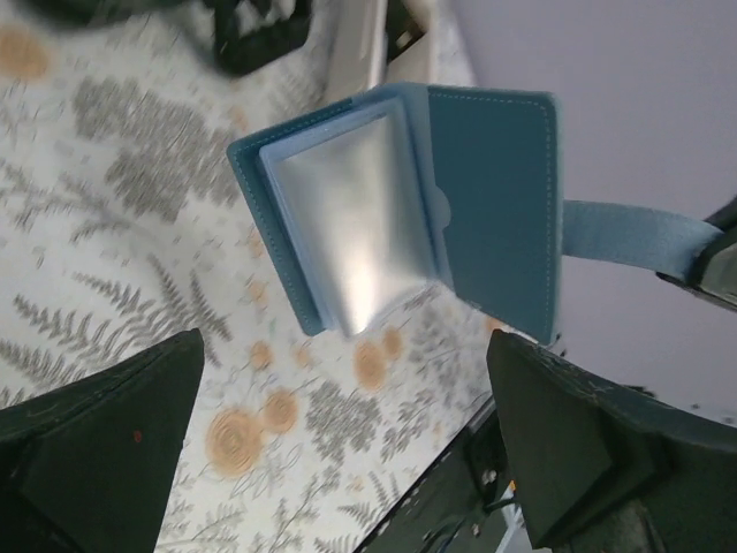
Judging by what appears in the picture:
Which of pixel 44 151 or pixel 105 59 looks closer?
pixel 44 151

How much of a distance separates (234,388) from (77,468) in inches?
8.93

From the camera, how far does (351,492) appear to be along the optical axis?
1.177ft

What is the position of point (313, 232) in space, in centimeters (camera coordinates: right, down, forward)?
(-2.3, -1.9, 21.0)

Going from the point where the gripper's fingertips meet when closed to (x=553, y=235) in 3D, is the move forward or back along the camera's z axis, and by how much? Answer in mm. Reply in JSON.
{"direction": "forward", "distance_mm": 30}

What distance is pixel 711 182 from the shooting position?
2.241 feet

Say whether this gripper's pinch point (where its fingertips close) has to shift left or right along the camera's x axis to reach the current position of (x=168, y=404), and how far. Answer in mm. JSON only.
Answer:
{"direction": "left", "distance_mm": 42}

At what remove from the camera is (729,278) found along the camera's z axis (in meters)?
0.172

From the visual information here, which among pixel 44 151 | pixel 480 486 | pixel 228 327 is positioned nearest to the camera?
pixel 44 151

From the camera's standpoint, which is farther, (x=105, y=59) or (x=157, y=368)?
(x=105, y=59)

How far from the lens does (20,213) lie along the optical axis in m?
0.228

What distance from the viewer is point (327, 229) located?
0.688 ft

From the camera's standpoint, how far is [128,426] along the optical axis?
9.7cm

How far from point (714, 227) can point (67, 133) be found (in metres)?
0.297

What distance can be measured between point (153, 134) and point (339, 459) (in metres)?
0.252

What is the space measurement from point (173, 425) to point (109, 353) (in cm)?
14.9

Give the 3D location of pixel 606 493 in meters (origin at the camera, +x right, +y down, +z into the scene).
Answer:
(0.039, 0.036, 0.082)

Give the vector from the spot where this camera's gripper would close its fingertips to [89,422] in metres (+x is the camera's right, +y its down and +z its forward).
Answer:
(-0.041, 0.005, -0.066)

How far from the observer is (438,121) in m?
0.193

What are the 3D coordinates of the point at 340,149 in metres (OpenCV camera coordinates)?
(-0.011, -0.051, 0.198)

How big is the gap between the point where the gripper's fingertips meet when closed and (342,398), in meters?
0.239

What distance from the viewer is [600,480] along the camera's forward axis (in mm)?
83

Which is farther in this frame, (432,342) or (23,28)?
(432,342)

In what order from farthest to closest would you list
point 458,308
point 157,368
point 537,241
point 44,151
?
point 458,308 > point 44,151 > point 537,241 > point 157,368

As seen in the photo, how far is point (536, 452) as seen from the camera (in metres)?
0.112

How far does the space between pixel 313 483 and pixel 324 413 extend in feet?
0.158

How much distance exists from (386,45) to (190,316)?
40.0 centimetres
